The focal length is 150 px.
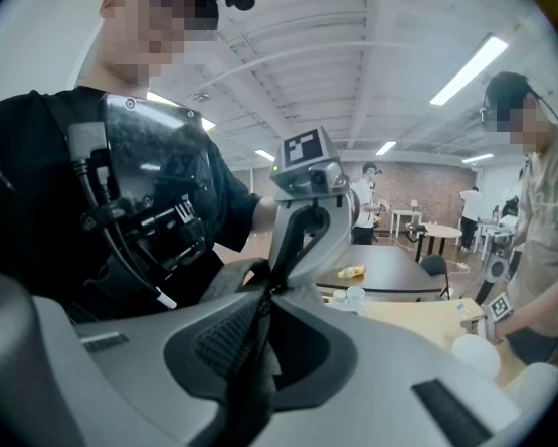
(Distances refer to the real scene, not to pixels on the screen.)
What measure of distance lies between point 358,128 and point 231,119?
284.6cm

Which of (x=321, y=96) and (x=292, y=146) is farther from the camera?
(x=321, y=96)

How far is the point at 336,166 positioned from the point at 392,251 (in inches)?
60.83

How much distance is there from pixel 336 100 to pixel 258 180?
118.78 inches

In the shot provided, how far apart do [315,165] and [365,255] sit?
1.342 metres

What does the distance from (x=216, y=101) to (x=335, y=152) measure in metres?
3.132

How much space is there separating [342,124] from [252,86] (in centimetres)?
242.2

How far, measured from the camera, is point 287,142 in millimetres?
200

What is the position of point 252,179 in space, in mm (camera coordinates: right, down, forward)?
(-817, -1383, 4600)

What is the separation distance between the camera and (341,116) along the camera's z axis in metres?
2.815

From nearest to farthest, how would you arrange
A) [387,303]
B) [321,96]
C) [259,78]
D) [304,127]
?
[387,303]
[259,78]
[321,96]
[304,127]

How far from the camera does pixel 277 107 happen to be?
8.364 ft

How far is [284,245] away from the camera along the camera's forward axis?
17.3 centimetres

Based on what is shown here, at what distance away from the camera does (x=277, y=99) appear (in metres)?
2.300

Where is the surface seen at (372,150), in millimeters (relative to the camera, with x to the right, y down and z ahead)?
(2858, -2159, 3945)

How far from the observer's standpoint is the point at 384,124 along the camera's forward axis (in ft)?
9.148

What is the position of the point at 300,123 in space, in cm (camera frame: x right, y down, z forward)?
(53.9, -238.3, 320.5)

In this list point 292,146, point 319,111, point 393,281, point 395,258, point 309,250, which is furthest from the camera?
point 319,111

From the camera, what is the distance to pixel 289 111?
272.2 centimetres

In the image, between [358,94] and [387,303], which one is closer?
[387,303]

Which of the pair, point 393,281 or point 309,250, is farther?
point 393,281

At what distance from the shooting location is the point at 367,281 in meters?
0.854

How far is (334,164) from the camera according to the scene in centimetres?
16.5
